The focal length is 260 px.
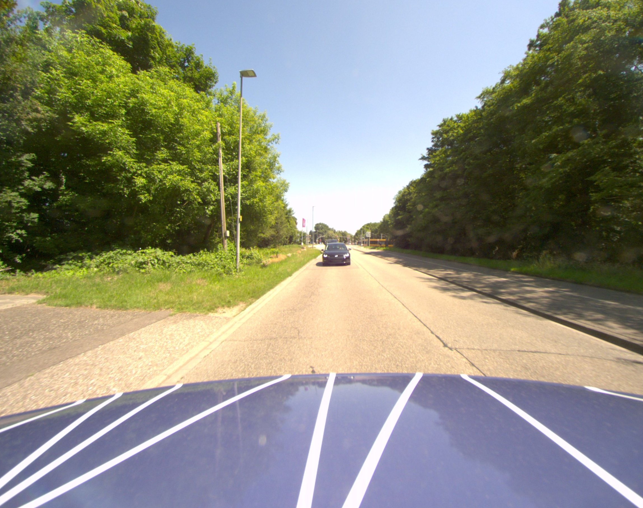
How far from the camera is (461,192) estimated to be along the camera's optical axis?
75.6 feet

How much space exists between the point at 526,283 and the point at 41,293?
622 inches

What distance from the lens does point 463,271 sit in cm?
1459

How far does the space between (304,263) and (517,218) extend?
14571 mm

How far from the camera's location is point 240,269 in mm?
11172

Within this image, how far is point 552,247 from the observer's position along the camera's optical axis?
16.8 meters

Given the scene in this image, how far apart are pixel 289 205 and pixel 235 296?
44880 millimetres

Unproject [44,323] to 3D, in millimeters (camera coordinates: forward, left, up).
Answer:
(4992, 5083, -1263)

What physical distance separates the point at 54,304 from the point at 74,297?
1.56ft

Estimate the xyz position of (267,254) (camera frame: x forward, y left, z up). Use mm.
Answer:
(20398, 4201, -46)

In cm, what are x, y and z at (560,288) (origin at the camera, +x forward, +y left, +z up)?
(921, -896, -130)

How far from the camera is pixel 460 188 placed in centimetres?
2770

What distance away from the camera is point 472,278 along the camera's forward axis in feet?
39.3

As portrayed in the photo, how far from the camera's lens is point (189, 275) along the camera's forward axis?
8879 millimetres

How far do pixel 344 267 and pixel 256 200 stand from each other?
6.85 metres

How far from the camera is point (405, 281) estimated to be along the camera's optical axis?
11.1 metres

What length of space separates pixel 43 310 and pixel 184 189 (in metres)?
5.80

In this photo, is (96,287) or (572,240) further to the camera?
(572,240)

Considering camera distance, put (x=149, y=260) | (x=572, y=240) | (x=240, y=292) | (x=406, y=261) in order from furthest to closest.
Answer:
(x=406, y=261)
(x=572, y=240)
(x=149, y=260)
(x=240, y=292)

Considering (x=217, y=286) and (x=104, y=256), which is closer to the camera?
(x=217, y=286)

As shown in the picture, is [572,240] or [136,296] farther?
[572,240]

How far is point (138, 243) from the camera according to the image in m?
11.2

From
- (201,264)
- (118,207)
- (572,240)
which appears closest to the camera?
(201,264)
